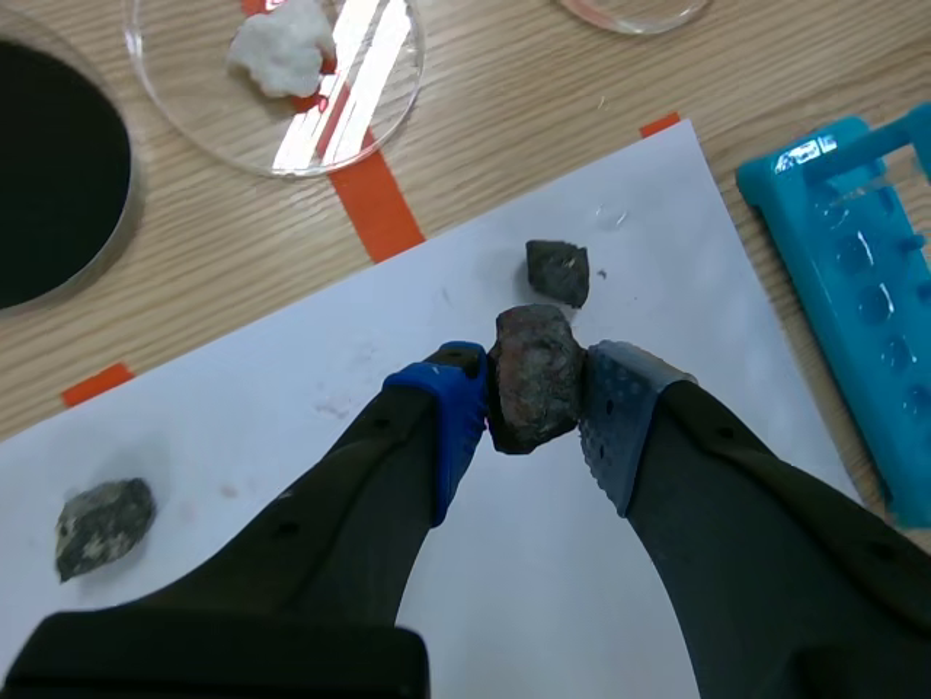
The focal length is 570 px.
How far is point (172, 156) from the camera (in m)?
0.177
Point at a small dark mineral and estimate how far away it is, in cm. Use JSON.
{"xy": [556, 271], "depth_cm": 18.8}
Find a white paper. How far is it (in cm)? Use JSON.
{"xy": [582, 583], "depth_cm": 20.1}
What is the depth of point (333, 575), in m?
0.076
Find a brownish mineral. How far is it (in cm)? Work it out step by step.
Location: (533, 392)
Edge pixels: (537, 305), (537, 446)
Span in pixels = 446 − 305 = 141 px
Real span ≈ 3.5 cm
Distance from the camera = focal length × real span / span in pixels = 570 × 3.5 / 141 = 14.1 cm
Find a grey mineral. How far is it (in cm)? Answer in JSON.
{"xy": [101, 527], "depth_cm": 14.8}
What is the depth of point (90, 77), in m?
0.172
